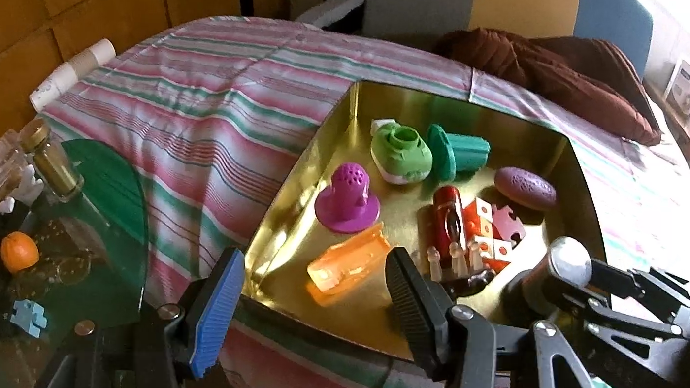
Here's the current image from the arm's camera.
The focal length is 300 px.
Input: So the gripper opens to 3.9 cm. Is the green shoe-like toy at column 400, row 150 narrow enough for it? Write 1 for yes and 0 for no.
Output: 0
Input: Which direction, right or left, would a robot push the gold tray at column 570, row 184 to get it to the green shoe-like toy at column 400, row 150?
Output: Left.
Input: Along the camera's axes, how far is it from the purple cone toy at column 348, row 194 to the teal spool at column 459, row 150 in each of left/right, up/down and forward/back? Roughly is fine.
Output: 11 cm right, then 4 cm up, then 4 cm forward.
